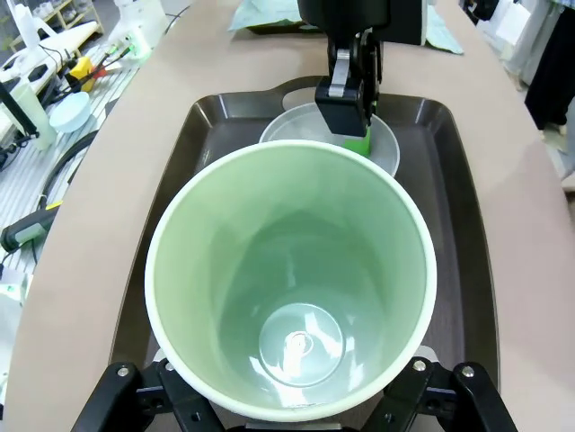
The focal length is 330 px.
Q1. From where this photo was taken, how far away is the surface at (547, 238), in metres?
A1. 0.260

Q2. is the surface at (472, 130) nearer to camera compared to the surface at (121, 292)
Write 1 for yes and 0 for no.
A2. 0

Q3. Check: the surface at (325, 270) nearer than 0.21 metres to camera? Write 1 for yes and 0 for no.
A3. 1

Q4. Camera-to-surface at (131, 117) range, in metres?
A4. 0.391

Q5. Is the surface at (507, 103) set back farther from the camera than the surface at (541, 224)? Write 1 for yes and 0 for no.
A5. 1

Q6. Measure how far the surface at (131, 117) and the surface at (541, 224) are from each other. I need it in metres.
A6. 0.512

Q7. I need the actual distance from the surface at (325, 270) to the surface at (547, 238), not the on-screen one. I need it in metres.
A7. 0.258

